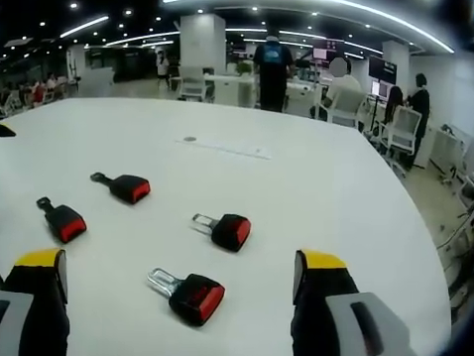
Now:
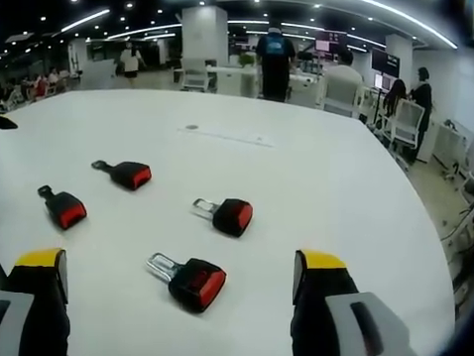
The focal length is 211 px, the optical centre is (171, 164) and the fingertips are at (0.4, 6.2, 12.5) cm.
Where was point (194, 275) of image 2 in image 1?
[195, 290]
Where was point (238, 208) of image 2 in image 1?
[236, 224]
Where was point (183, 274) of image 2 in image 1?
[184, 289]
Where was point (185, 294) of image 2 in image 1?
[185, 308]
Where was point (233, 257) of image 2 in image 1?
[231, 271]
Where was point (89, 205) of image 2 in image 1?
[89, 219]
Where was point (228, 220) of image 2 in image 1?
[227, 235]
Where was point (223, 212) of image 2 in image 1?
[222, 227]
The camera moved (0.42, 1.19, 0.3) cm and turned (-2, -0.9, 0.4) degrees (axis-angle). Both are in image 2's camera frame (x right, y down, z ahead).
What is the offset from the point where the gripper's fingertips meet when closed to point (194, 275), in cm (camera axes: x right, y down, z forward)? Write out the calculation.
Match in image 1: (195, 290)
Lens distortion: too large to triangulate
Estimated depth: about 19.3 cm
Right of the camera: about 2.4 cm
Down from the camera: about 11.3 cm
From the fingertips = (right, down, depth) - fingertips = (2.4, 11.3, 19.3) - (0.4, 6.2, 12.5) = (2.0, 5.1, 6.8) cm
Between the fingers? no
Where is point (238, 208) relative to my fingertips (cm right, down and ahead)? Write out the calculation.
Match in image 1: (236, 224)
Lens distortion: small
With the camera's turn undone = (236, 224) rotated by (2, 0.9, -0.4) degrees = (239, 216)
Shift in y = 216 - 208 = 8 px, too small to triangulate
Estimated depth: about 27.7 cm
Right of the camera: about 9.2 cm
Down from the camera: about 6.1 cm
From the fingertips = (right, down, depth) - fingertips = (9.2, 6.1, 27.7) - (0.4, 6.2, 12.5) = (8.8, -0.1, 15.2) cm
Between the fingers? no
